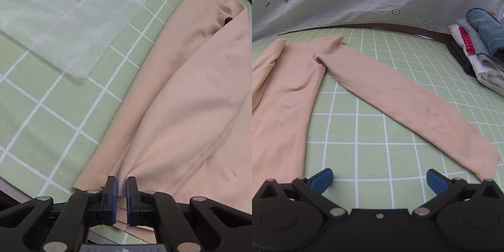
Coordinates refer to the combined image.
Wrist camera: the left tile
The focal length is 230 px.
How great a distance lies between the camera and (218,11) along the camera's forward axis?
1.032 feet

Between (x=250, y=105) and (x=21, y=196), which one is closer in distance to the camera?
(x=21, y=196)

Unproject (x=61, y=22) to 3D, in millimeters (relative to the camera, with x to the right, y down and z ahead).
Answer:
(-63, -101, 200)

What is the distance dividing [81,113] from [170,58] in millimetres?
118

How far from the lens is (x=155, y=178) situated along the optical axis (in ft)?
0.571

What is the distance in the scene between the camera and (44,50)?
18.4 cm

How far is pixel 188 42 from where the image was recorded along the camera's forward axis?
25.8 centimetres

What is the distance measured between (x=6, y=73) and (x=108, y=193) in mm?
129

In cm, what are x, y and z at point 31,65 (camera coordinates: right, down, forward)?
(-8.0, -5.1, 17.5)

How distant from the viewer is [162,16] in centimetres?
27.7

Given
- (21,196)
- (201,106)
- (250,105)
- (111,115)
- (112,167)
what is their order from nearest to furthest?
(21,196) → (112,167) → (111,115) → (201,106) → (250,105)

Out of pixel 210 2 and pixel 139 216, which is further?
pixel 210 2

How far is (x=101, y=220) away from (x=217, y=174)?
176 mm

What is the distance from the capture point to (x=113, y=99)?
0.203 meters

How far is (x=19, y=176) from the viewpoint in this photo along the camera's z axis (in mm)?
148

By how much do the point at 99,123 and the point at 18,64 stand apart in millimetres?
86

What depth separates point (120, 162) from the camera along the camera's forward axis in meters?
0.176

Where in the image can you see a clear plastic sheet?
[37, 8]
